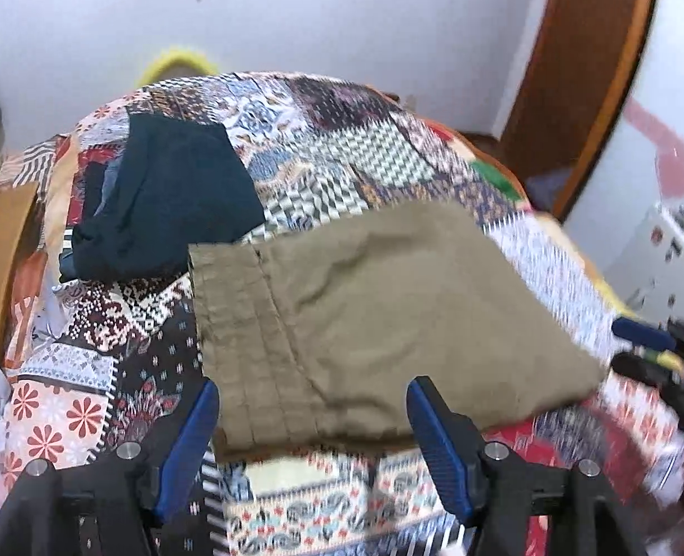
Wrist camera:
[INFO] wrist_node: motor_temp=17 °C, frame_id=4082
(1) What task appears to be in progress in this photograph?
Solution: A robot or hand-held gripper appears to be handling or folding cloth items on a bed.
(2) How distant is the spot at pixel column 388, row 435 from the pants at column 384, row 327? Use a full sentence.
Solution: The distance from the pants at column 384, row 327 to the spot at pixel column 388, row 435 is 7.1 centimeters.
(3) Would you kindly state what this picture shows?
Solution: The picture shows black and blue gripper fingers in front of an olive-brown cloth and a dark folded cloth, both lying on a patchwork bed cover.
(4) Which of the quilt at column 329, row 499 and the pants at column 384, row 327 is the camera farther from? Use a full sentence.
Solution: In terms of distance to the camera, between the quilt at column 329, row 499 and the pants at column 384, row 327 the larger belongs to the pants.
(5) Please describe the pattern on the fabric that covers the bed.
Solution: It has a multicoloured patchwork pattern that includes floral, checked and striped sections.
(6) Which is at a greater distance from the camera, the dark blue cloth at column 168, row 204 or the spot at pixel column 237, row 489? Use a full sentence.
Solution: Comparing the spot at pixel column 237, row 489 and the dark blue cloth at column 168, row 204, the more distant object is the dark blue cloth at column 168, row 204.
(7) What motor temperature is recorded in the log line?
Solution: 17 °C
